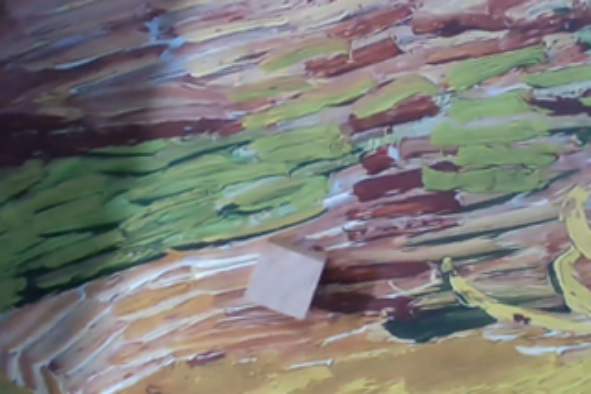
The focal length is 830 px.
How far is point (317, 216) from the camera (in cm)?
42.1
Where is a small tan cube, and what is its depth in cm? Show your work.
Position in the image: (286, 277)
Edges: (274, 310), (296, 245)
Span in the image = sqrt((296 - 274)^2 + (310 - 245)^2) = 69 px
Real span ≈ 3.2 cm
Depth = focal length * real span / span in the image = 830 * 3.2 / 69 = 38.5 cm
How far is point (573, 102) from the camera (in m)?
0.415
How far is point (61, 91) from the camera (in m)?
0.422
